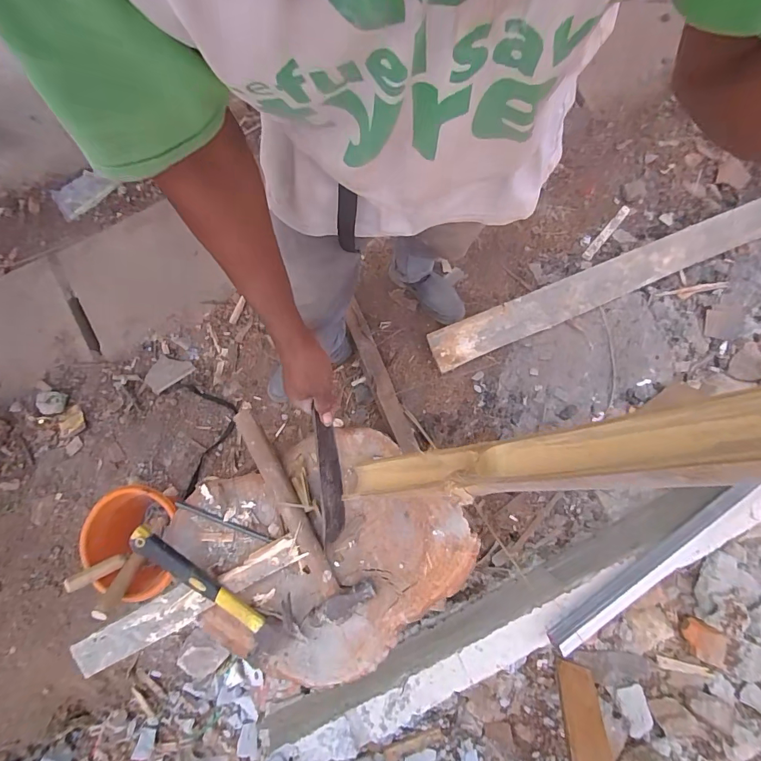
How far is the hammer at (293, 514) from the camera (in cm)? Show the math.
Edges: (240, 409), (334, 596)
True span parallel to the image plane: about 30.9 cm
Span in pixels = sqrt((334 - 240)^2 + (596 - 409)^2) = 209 px
Focal length: about 410 px
Depth = focal length * true span / span in pixels = 410 * 30.9 / 209 = 60.6 cm
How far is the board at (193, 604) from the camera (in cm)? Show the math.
Edges: (76, 664), (296, 543)
True span parallel to the image plane: about 35.9 cm
Span in pixels = sqrt((296 - 76)^2 + (664 - 543)^2) = 251 px
Depth = focal length * true span / span in pixels = 410 * 35.9 / 251 = 58.6 cm
